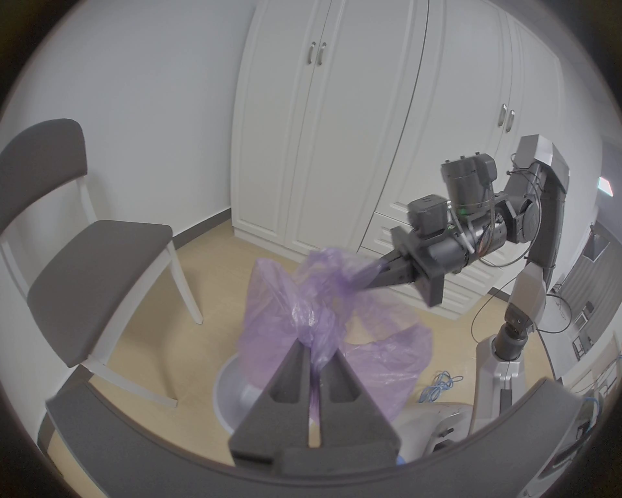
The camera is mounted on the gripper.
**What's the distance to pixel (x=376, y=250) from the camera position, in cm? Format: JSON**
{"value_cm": 79.0}

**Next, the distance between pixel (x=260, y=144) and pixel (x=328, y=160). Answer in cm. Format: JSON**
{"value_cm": 34.4}

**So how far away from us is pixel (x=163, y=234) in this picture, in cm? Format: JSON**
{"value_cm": 33.3}

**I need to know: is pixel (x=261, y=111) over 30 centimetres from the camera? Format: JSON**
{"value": true}

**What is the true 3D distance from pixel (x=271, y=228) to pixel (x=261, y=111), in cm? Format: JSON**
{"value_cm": 61.3}

